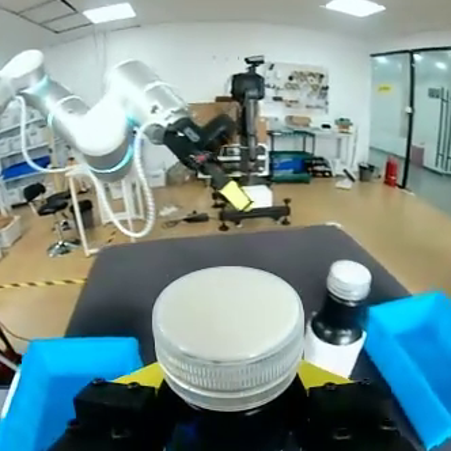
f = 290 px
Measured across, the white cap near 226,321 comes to 4.3 centimeters.
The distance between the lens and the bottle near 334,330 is 26.8 centimeters.
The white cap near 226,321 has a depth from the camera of 8.0 centimeters.
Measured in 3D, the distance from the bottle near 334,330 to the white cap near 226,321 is 21.8 centimeters.
